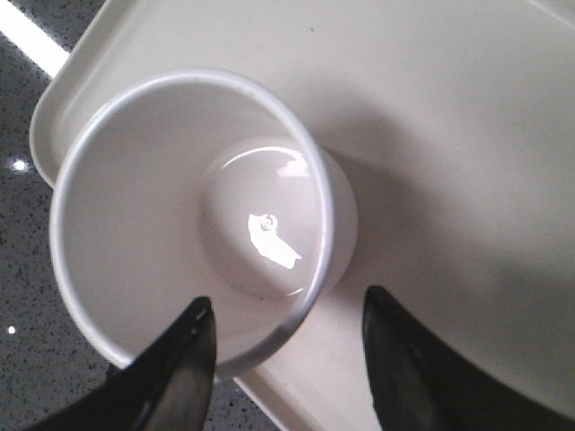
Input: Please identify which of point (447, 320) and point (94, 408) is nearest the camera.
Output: point (94, 408)
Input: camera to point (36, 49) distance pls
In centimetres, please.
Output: 26.4
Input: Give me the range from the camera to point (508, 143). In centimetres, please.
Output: 18.5
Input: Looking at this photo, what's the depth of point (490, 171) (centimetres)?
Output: 18.7
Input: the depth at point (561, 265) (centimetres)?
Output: 17.8
